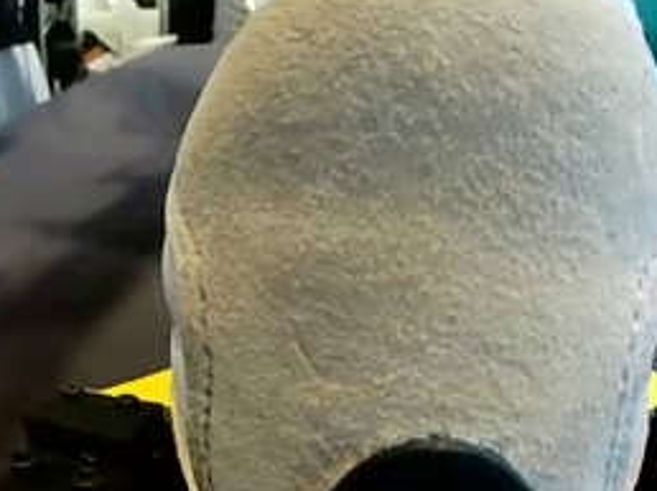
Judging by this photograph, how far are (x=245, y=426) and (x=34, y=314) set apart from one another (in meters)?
0.169

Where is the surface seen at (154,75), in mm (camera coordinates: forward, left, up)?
(630, 226, 206)

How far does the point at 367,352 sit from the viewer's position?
0.194 ft

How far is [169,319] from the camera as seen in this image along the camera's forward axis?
0.642 ft

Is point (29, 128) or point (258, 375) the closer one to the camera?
point (258, 375)

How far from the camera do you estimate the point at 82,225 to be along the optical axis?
262 millimetres

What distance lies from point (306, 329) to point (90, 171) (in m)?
0.316

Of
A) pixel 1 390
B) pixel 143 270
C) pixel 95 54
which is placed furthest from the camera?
pixel 95 54

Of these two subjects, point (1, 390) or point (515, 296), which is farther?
point (1, 390)

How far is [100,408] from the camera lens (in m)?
0.083

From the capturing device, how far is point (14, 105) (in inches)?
51.35

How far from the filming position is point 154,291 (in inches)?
8.32

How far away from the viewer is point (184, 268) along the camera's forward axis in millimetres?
67

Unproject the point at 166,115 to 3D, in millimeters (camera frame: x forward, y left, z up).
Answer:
(452, 146, 110)

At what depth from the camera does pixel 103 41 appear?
3.752 metres

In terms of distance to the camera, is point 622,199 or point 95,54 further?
point 95,54

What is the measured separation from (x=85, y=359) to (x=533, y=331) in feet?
0.529

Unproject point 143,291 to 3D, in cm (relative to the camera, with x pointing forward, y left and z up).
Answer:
(21.2, 7.6, -2.0)

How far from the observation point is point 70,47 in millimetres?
2973

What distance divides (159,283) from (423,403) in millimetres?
178

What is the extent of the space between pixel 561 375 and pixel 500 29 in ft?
0.135

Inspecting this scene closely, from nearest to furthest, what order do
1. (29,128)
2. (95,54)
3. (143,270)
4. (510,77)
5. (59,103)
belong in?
1. (510,77)
2. (143,270)
3. (29,128)
4. (59,103)
5. (95,54)
